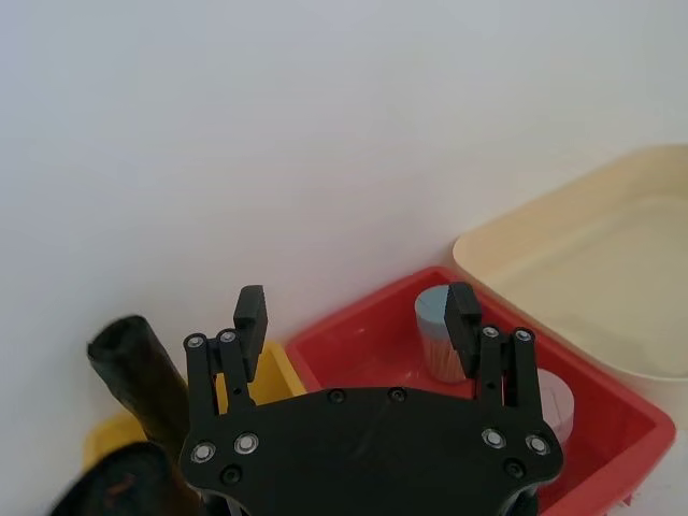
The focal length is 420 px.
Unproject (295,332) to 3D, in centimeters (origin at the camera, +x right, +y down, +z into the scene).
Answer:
(-4.7, 7.2, 41.8)

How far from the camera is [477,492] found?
95mm

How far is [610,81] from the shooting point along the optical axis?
476 millimetres

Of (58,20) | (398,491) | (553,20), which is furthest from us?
(553,20)

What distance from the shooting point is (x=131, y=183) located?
30.3 centimetres

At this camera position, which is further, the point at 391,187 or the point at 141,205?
the point at 391,187

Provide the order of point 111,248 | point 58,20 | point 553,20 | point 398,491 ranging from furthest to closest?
1. point 553,20
2. point 111,248
3. point 58,20
4. point 398,491

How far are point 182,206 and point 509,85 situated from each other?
33.3cm

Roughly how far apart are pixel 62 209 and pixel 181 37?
14.3 cm

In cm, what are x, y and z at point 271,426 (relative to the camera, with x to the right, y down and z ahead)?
(-1.9, 4.5, 11.4)

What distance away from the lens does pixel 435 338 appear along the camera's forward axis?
1.204ft

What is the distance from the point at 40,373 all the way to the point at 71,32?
24.7 centimetres

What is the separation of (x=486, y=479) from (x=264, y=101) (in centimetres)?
30.1

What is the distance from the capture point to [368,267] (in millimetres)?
431

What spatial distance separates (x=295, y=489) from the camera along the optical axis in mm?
98

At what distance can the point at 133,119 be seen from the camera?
289 mm

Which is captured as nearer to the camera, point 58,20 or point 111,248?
point 58,20

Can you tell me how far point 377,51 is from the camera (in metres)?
0.352

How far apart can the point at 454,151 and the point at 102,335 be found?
35.3cm

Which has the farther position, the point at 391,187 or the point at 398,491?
the point at 391,187

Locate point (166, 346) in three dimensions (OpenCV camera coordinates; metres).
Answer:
(-0.151, 0.074, 0.359)

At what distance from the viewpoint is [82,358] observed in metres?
0.335

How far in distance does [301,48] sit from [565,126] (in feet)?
1.063
